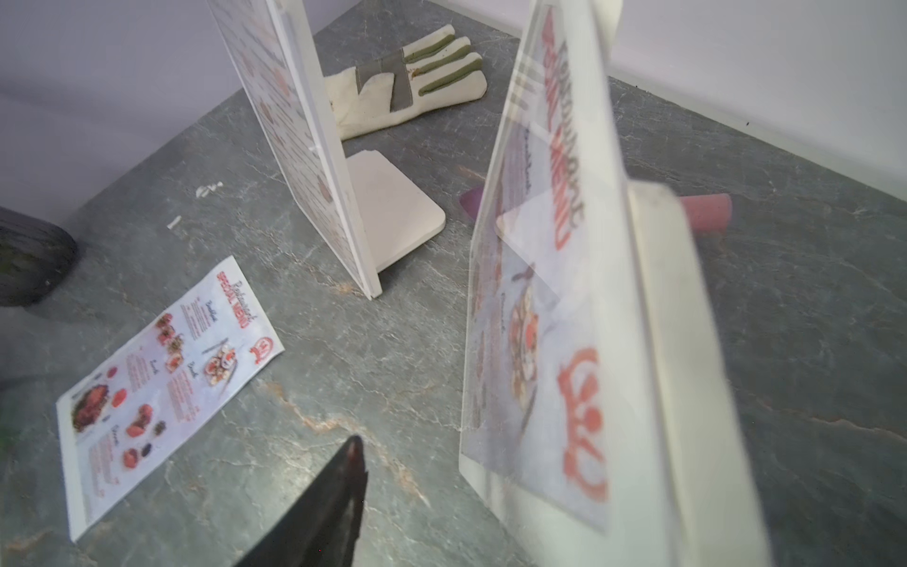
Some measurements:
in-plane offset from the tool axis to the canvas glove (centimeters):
4 to the left, 12 up
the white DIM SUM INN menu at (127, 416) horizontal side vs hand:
left
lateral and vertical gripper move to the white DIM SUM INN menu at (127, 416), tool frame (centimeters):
30 to the left, 15 down
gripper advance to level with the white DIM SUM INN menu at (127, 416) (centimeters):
14
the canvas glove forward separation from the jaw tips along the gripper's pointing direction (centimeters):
40
